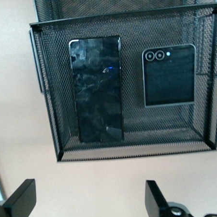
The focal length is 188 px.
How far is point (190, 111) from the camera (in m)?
0.343
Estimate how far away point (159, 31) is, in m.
0.248
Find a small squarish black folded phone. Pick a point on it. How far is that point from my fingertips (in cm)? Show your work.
Where the fingertips would meet: at (92, 184), depth ≈ 16.4 cm
Small squarish black folded phone: at (169, 75), depth ≈ 25.8 cm
Forward = object depth − fingertip depth = 25.8 − 16.4 = 9.4 cm
Right of the fingertips ≈ 10.1 cm
Down from the fingertips ≈ -11.7 cm
Total distance = √(forward² + right² + down²) = √(9.4² + 10.1² + (-11.7)²) = 18.1 cm
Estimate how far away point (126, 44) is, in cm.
25.4
